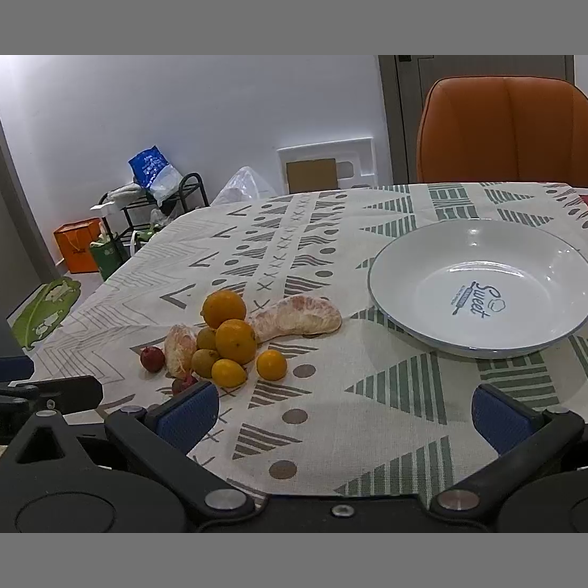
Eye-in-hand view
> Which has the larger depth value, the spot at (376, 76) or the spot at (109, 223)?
the spot at (109, 223)
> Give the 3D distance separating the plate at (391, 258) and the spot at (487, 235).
11.1 cm
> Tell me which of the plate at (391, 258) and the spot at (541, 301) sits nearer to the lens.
the spot at (541, 301)
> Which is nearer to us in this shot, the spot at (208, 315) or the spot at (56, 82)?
the spot at (208, 315)
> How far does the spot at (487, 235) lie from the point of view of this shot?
37.6 cm
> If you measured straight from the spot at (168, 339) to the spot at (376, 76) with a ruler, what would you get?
159.7 cm
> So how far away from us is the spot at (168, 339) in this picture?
38.1 cm
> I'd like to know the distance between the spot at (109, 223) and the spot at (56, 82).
100.2 cm
